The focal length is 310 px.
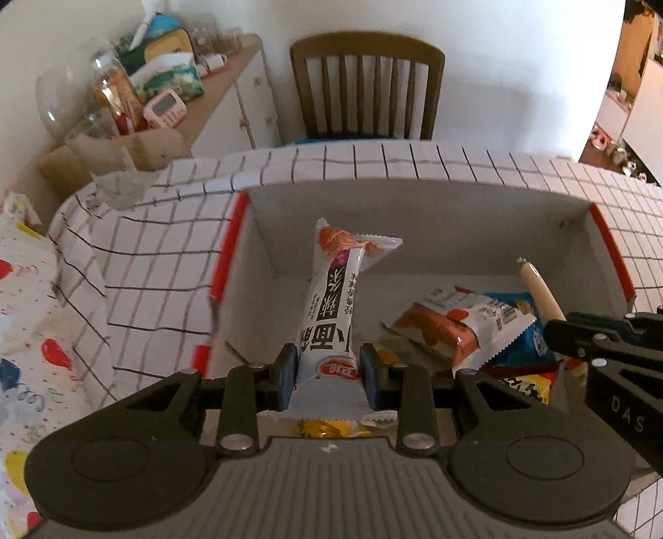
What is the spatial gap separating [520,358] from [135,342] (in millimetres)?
328

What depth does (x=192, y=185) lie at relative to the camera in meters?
0.366

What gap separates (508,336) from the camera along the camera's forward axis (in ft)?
0.589

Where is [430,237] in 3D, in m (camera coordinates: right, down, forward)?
(0.079, -0.030, 0.229)

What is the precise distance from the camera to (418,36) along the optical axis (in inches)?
26.88

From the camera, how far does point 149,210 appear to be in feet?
1.144

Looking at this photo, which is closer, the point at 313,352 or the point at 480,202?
the point at 313,352

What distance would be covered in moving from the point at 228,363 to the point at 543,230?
0.250m

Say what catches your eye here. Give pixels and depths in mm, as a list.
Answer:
- open white box (414,215): 213 mm
- long white snack packet (332,306): 142 mm

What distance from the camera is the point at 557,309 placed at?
5.72 inches

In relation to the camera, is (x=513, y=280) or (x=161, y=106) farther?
(x=161, y=106)

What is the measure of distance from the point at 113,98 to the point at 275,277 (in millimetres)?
407

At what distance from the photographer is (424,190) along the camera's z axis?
7.70 inches

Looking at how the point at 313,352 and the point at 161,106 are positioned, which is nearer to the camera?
the point at 313,352

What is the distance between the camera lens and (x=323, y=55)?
0.735 metres

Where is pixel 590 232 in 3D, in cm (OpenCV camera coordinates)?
(20.3, -3.4, 17.4)

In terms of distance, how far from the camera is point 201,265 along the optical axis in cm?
29.8

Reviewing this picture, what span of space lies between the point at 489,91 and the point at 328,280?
104.8 centimetres
